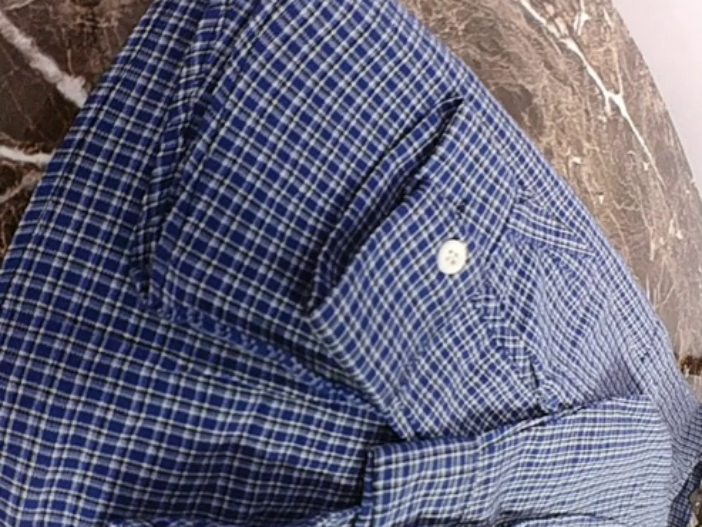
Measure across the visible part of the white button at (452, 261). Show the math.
Real size ≈ 1.3 cm
Opposite edges: (452, 239), (452, 275)
Size in pixels = 275 − 239 = 36 px
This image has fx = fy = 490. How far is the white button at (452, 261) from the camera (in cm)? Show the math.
Distance from the camera = focal length × real size ÷ size in pixels = 490 × 1.3 ÷ 36 = 17.7 cm
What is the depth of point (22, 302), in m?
0.116
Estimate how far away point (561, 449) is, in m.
0.217
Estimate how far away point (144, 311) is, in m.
0.132
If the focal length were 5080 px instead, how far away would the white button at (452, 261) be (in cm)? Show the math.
Distance from the camera = focal length × real size ÷ size in pixels = 5080 × 1.3 ÷ 36 = 183.4 cm
